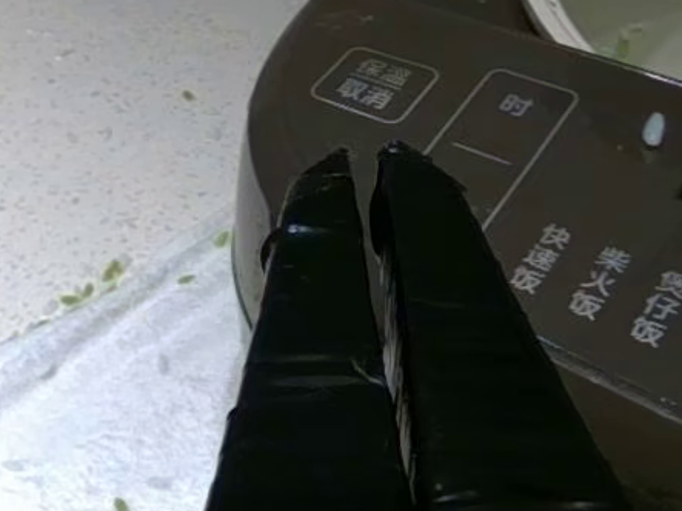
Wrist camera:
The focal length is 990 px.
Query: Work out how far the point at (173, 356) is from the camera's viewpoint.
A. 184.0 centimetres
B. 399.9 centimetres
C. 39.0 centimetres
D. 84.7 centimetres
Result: C
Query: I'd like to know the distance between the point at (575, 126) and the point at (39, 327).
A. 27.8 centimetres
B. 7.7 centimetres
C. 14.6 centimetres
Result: A
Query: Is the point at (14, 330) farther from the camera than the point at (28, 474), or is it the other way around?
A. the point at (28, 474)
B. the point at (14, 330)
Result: B
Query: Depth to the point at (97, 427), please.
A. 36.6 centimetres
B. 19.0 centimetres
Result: A
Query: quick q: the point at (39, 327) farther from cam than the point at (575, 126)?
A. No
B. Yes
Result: B
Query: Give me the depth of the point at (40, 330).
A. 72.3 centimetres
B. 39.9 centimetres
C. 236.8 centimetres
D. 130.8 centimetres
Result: B
